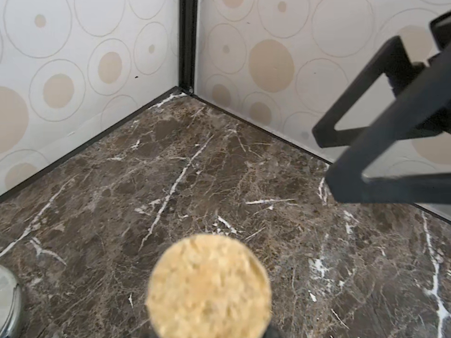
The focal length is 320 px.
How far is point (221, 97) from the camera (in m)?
0.787
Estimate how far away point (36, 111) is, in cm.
53.1
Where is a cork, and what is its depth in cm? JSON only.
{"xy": [210, 295], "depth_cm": 6.0}
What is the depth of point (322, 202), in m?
0.537
